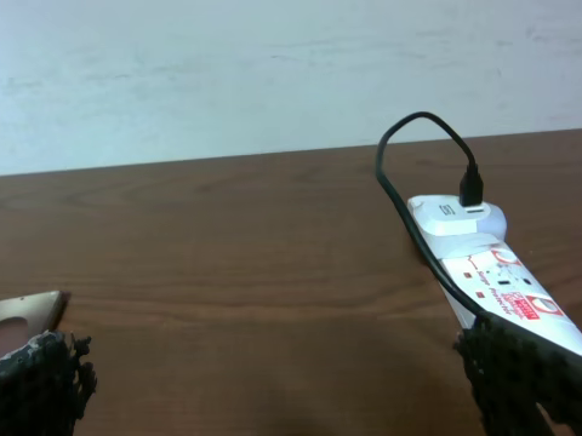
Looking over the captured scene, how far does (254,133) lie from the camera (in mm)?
598

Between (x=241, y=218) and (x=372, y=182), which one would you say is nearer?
(x=241, y=218)

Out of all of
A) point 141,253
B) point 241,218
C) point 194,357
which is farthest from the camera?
point 241,218

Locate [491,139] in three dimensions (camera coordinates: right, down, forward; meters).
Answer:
(0.288, -0.113, 0.591)

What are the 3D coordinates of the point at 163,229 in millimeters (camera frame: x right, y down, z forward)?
(-148, 13, 445)

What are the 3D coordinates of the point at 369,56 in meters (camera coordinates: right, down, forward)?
(0.105, -0.221, 0.544)

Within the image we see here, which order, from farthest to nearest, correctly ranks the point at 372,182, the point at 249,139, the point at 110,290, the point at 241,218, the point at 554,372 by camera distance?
the point at 249,139
the point at 372,182
the point at 241,218
the point at 110,290
the point at 554,372

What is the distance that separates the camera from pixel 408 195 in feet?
1.55

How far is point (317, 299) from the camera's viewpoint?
0.34 m

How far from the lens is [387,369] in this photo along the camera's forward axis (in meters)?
0.28

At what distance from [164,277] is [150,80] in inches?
12.64

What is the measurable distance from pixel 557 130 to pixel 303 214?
42.1cm

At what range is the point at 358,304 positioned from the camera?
33.1 cm

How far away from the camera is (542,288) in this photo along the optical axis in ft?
0.99

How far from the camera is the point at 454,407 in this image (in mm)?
251

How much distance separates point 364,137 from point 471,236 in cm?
31.5

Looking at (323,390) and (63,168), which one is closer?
(323,390)

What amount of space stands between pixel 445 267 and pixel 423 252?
4.5 cm

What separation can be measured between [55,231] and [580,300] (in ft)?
1.74

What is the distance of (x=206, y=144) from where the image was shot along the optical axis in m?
0.60

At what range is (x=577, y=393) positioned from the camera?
0.222 feet

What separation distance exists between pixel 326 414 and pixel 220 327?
0.357ft

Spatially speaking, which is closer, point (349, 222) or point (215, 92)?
point (349, 222)
